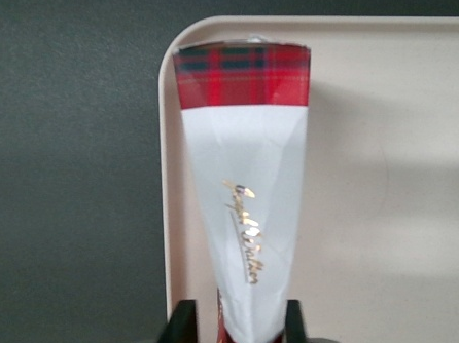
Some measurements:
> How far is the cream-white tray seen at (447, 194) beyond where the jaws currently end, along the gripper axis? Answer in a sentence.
The approach depth from the fingertips to the cream-white tray seen at (447, 194) is about 6.2cm.
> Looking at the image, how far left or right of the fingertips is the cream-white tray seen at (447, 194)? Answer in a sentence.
The sideways correction needed to align the end effector with the cream-white tray seen at (447, 194) is 11.3cm right.
